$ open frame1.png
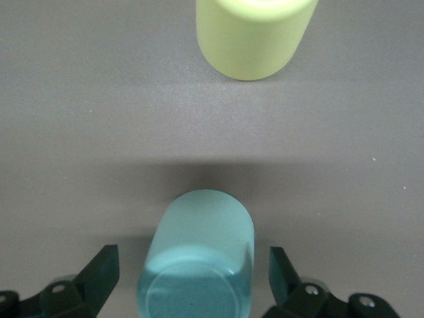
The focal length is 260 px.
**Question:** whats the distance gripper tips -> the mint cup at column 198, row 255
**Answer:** ~5.1 centimetres.

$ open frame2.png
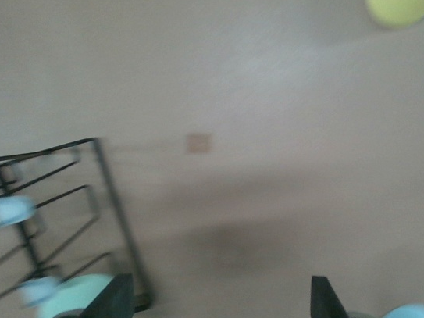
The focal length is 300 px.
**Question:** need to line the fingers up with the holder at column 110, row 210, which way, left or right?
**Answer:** Left.

